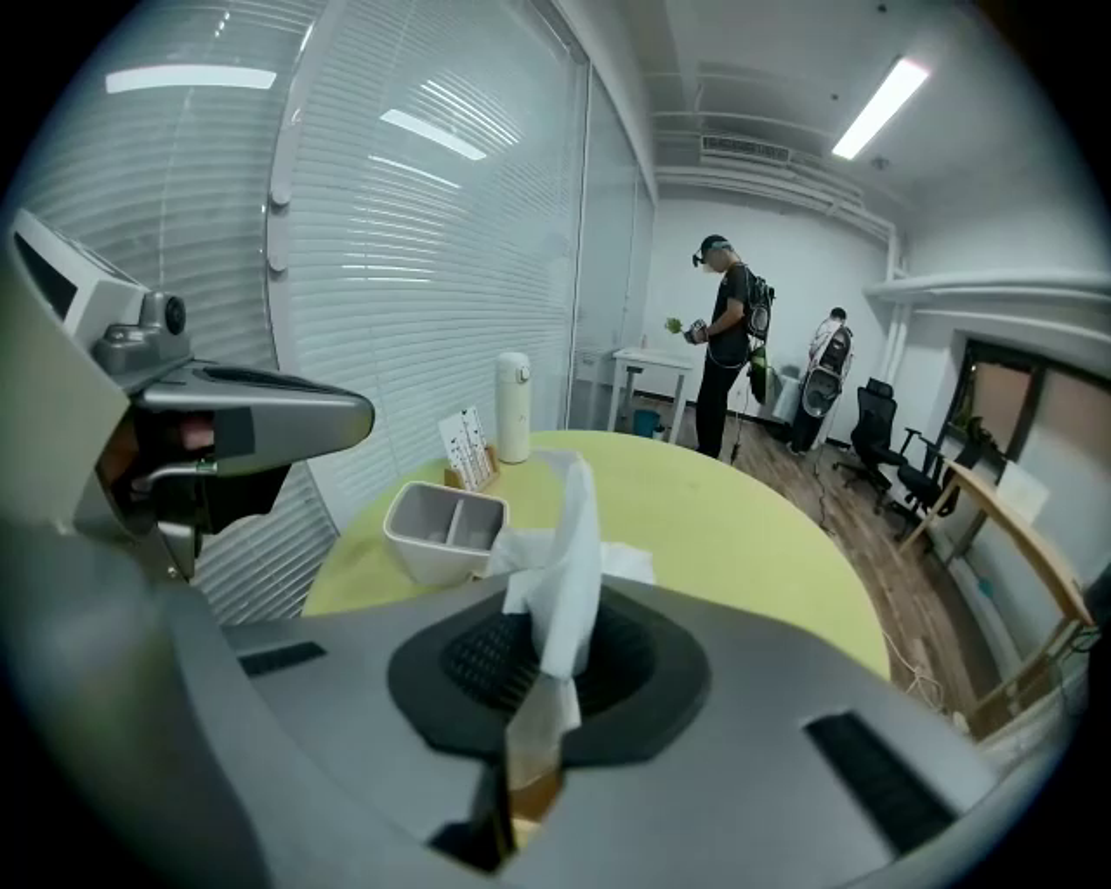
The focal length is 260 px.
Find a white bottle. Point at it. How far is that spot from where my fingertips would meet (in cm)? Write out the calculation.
Where the fingertips would meet: at (539, 562), depth ≈ 10.7 cm
White bottle: at (514, 389), depth ≈ 43.4 cm
Forward = object depth - fingertip depth = 43.4 - 10.7 = 32.7 cm
Right of the fingertips ≈ -6.2 cm
Down from the fingertips ≈ -13.9 cm
Total distance = √(forward² + right² + down²) = √(32.7² + (-6.2)² + (-13.9)²) = 36.1 cm
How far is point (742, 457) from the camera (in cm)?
206.1
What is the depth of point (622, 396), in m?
2.41
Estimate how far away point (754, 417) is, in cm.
287.5
